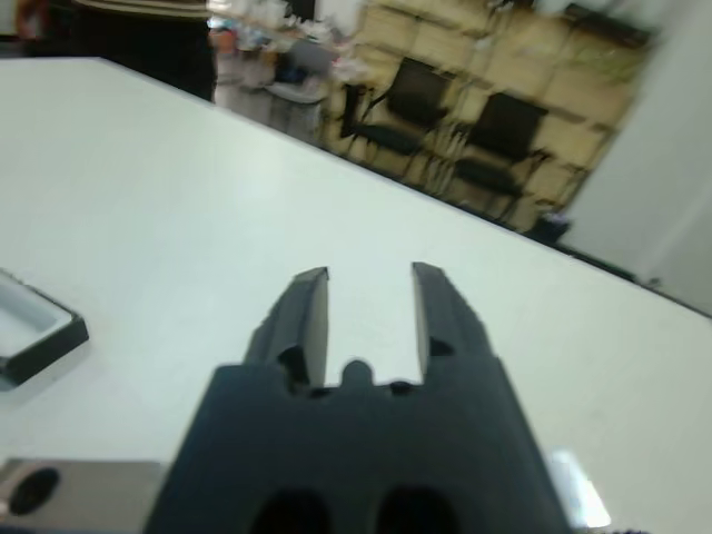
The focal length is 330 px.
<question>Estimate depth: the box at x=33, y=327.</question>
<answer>0.7 feet.</answer>
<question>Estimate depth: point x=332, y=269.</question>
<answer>1.2 feet.</answer>
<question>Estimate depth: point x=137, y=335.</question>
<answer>0.8 feet.</answer>
